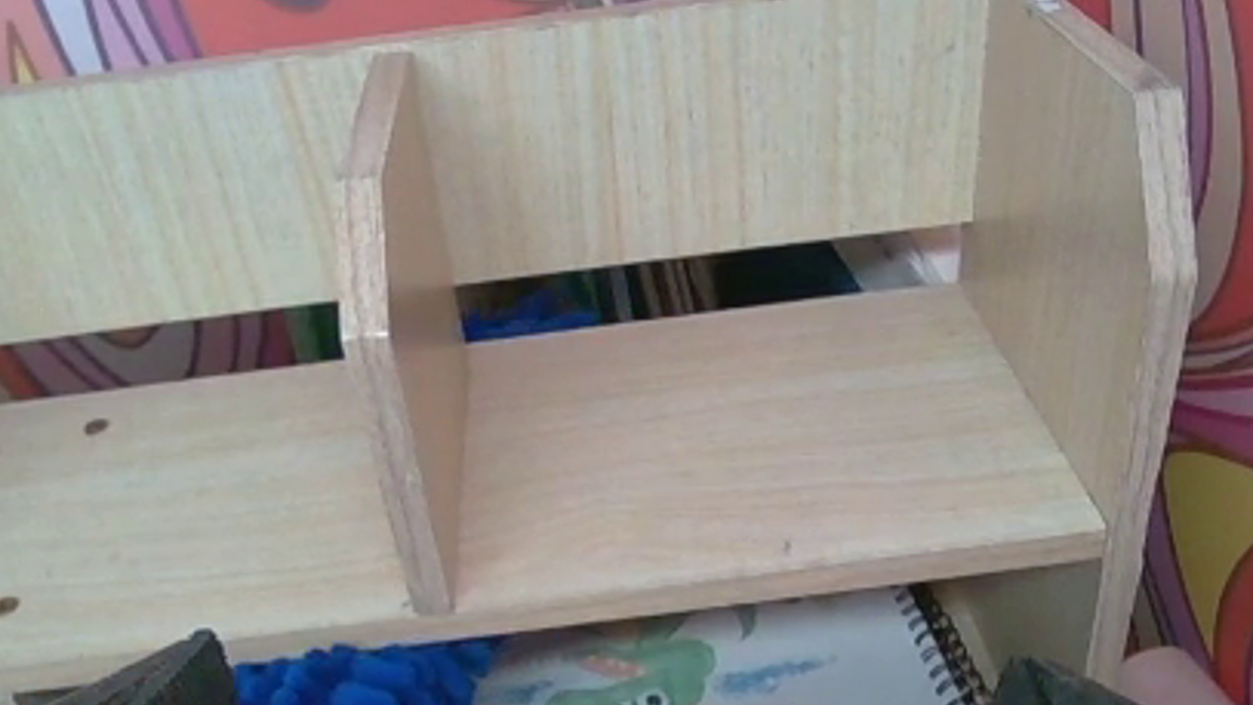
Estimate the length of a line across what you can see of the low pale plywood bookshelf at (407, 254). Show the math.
Physical span ≈ 18.1 cm
Opposite edges: (399, 41), (424, 638)
Apparent span = √((424 − 399)² + (638 − 41)²) = 598 px
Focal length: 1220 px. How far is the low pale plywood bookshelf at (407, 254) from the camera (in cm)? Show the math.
Distance = focal length × physical span ÷ apparent span = 1220 × 18.1 ÷ 598 = 36.9 cm
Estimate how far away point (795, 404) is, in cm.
39.4
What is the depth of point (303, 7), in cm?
65.2
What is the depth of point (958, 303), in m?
0.433
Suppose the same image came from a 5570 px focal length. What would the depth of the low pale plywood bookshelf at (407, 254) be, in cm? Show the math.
Distance = focal length × physical span ÷ apparent span = 5570 × 18.1 ÷ 598 = 168.6 cm
